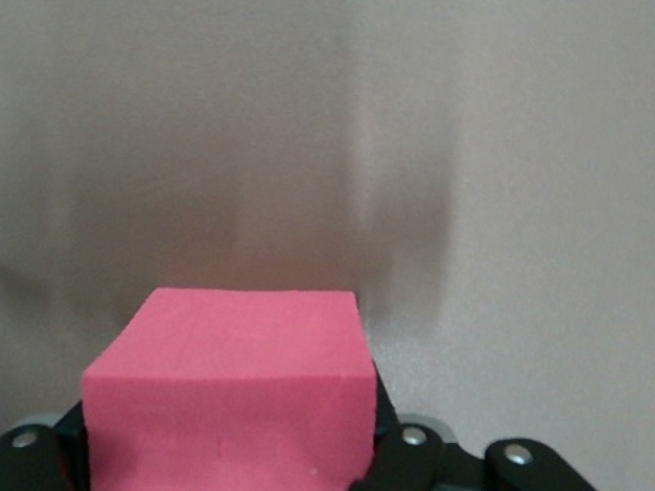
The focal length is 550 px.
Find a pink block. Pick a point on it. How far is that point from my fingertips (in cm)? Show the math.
Where the fingertips would meet: pixel (245, 401), depth ≈ 16.4 cm
Pink block: pixel (229, 403), depth ≈ 10.8 cm
Ahead = object depth - fingertip depth = 10.8 - 16.4 = -5.6 cm
Right of the fingertips ≈ 0.0 cm
Down from the fingertips ≈ -2.1 cm
Straight-line distance = sqrt(ahead^2 + right^2 + down^2) = sqrt((-5.6)^2 + 0.0^2 + (-2.1)^2) = 6.0 cm
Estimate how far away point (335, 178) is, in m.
0.161
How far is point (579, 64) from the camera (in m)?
0.154
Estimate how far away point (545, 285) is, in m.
0.163
